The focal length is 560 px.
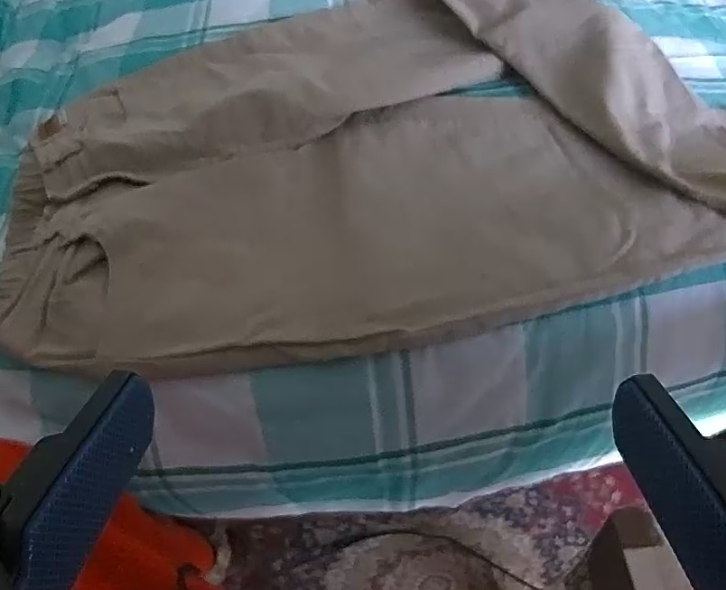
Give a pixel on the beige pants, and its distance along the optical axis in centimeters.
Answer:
(351,199), 42.3 centimeters

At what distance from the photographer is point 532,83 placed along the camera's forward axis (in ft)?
1.582

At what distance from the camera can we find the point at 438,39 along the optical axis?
0.539 m

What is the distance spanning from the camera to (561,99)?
1.525ft

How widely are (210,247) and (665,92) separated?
44.2 centimetres

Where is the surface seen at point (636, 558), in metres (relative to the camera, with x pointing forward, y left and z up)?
(0.261, -0.149, -0.153)

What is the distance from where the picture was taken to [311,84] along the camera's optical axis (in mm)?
481

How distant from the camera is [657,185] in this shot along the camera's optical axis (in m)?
0.402

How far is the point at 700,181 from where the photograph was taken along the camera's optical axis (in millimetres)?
388

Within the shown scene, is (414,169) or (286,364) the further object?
(414,169)

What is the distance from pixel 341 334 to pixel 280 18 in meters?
0.435

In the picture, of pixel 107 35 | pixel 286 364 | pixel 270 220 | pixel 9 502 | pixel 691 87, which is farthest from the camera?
pixel 107 35

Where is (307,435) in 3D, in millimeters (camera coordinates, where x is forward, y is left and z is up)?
(358, 36, -92)

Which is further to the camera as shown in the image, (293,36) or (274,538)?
(274,538)

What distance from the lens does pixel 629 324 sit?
35.5 cm

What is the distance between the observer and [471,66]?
0.507 metres

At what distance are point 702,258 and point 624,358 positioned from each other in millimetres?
94

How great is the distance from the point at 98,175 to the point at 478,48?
390mm
